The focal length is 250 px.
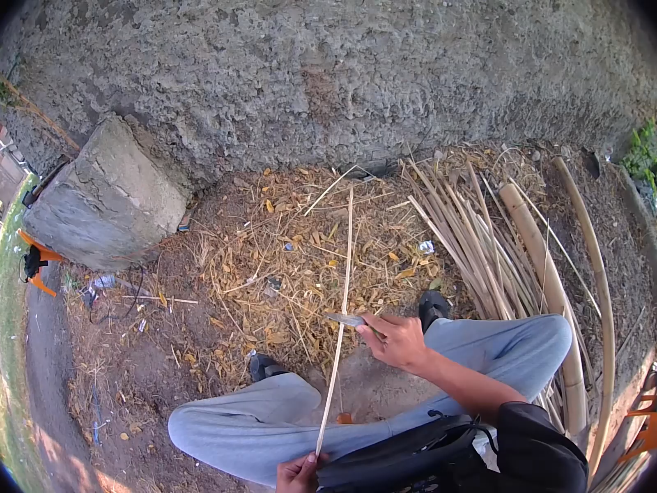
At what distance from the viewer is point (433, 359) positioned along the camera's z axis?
15.03 inches

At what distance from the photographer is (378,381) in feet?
2.36

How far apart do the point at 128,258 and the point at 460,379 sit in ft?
3.98

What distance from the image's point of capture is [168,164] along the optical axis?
2.613 ft

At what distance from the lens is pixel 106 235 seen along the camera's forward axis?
0.68 metres

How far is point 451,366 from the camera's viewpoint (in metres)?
0.36

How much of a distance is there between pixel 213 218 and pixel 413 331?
2.674 ft

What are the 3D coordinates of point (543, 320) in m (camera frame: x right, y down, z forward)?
(0.445, 0.152, 0.366)

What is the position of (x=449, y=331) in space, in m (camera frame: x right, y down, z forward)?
(0.342, 0.240, 0.628)

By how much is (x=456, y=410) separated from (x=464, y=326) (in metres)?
0.29

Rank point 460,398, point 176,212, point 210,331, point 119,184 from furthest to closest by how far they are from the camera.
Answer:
point 176,212, point 210,331, point 119,184, point 460,398

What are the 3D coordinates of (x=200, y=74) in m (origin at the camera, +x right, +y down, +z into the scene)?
(-0.368, -0.496, 0.534)

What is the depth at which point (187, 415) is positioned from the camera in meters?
0.34

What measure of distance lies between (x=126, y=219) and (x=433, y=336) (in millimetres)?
1057

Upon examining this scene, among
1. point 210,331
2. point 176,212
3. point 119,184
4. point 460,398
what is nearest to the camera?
point 460,398

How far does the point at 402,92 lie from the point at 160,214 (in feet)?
3.19

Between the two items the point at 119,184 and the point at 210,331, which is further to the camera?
the point at 210,331

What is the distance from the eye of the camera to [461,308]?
30.22 inches

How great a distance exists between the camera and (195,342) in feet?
2.66

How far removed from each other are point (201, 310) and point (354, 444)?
71.6 centimetres

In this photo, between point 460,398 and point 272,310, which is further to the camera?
point 272,310

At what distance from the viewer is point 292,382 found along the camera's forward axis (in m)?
0.68

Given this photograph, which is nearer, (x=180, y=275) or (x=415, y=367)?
(x=415, y=367)
